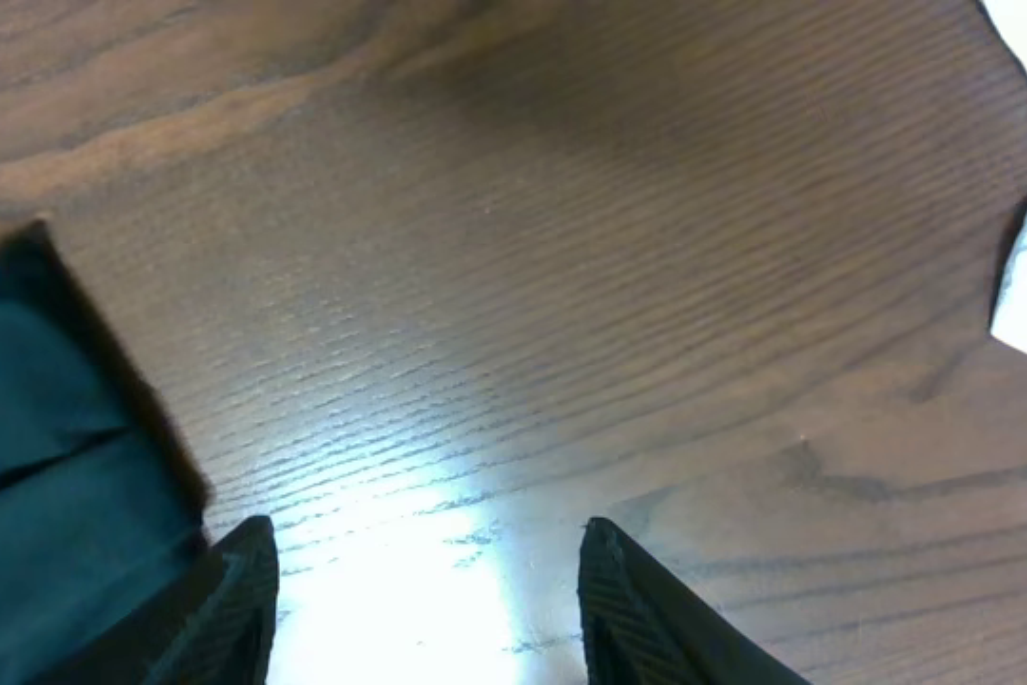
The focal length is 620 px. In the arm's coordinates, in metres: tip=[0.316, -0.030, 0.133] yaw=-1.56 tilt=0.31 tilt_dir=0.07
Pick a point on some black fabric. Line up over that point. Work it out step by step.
Black fabric: at (14, 516)
Where the gripper would land: (438, 387)
Offset right in the image ≈ -0.168 m
Offset up in the image ≈ -0.052 m
Image right, in the arm's axes = (cos(yaw), sin(yaw)) = (cos(-1.56), sin(-1.56)) = (0.011, -1.000)
Image up, in the arm's axes = (-sin(yaw), cos(yaw)) = (1.000, 0.011)
Move = offset right × image right + offset up × image up = -0.168 × (0.011, -1.000) + (-0.052) × (1.000, 0.011) = (-0.054, 0.167) m
New position = tip + move = (0.316, -0.030) + (-0.054, 0.167) = (0.262, 0.137) m
Length of the move = √((-0.054)² + 0.167²) = 0.176 m
Lined up already (within 0.02 m)? 0.176 ≥ 0.02, so no
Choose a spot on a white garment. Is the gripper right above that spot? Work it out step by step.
White garment: at (1016, 295)
Where the gripper would land: (438, 387)
Offset right in the image ≈ 0.209 m
Offset up in the image ≈ 0.036 m
Image right, in the arm's axes = (cos(yaw), sin(yaw)) = (cos(-1.56), sin(-1.56)) = (0.011, -1.000)
Image up, in the arm's axes = (-sin(yaw), cos(yaw)) = (1.000, 0.011)
Move = offset right × image right + offset up × image up = 0.209 × (0.011, -1.000) + 0.036 × (1.000, 0.011) = (0.038, -0.209) m
New position = tip + move = (0.316, -0.030) + (0.038, -0.209) = (0.354, -0.239) m
Length of the move = √(0.038² + (-0.209)²) = 0.212 m
Lined up (within 0.02 m)? 0.212 ≥ 0.02, so no
